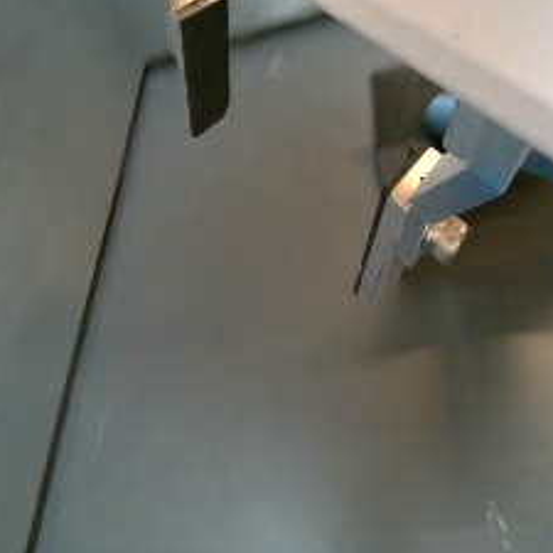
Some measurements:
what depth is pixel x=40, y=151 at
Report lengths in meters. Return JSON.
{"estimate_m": 0.273}
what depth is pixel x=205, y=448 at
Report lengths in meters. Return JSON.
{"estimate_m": 0.210}
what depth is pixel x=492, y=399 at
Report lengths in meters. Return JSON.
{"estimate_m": 0.196}
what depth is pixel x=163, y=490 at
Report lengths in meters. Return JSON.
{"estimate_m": 0.204}
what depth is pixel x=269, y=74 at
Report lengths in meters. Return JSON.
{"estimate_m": 0.345}
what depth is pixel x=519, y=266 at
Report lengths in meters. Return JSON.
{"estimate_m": 0.223}
